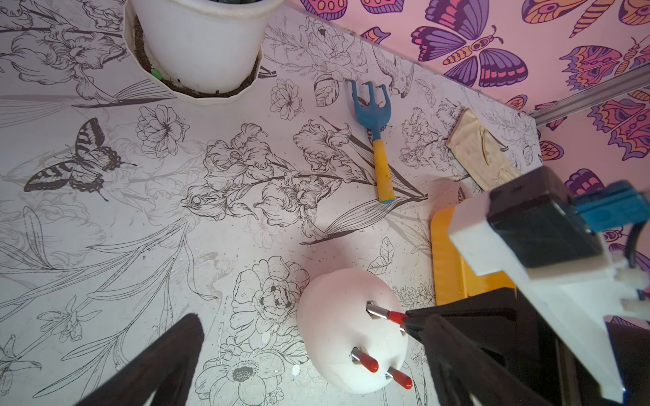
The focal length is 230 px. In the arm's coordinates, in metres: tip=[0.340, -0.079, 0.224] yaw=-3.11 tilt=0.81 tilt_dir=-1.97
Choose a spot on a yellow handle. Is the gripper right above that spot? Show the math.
Yellow handle: pixel (382, 171)
Where the gripper would land: (246, 283)
Gap right in the image: about 0.205 m
Gap up in the image: about 0.161 m
Image right, in the arm's axes = (cos(yaw), sin(yaw)) = (cos(-3.11), sin(-3.11)) = (-1.000, -0.032)
Image up, in the arm's axes = (-sin(yaw), cos(yaw)) = (0.032, -1.000)
Move = gap right * image right + gap up * image up = 0.205 * (-1.000, -0.032) + 0.161 * (0.032, -1.000) = (-0.200, -0.168) m
Goal = tip + move = (0.340, -0.079) + (-0.200, -0.168) = (0.140, -0.247) m
Distance to move = sqrt((-0.200)^2 + (-0.168)^2) = 0.261 m
Lined up (within 0.02 m)? 0.261 >= 0.02, so no
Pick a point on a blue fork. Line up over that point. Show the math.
Blue fork: pixel (373, 116)
Where the gripper would land: (246, 283)
Gap right in the image: about 0.191 m
Gap up in the image: about 0.252 m
Image right, in the arm's axes = (cos(yaw), sin(yaw)) = (cos(-3.11), sin(-3.11)) = (-1.000, -0.032)
Image up, in the arm's axes = (-sin(yaw), cos(yaw)) = (0.032, -1.000)
Move = gap right * image right + gap up * image up = 0.191 * (-1.000, -0.032) + 0.252 * (0.032, -1.000) = (-0.183, -0.258) m
Goal = tip + move = (0.340, -0.079) + (-0.183, -0.258) = (0.157, -0.337) m
Distance to move = sqrt((-0.183)^2 + (-0.258)^2) = 0.316 m
Lined up before the move (within 0.02 m)? 0.316 >= 0.02, so no
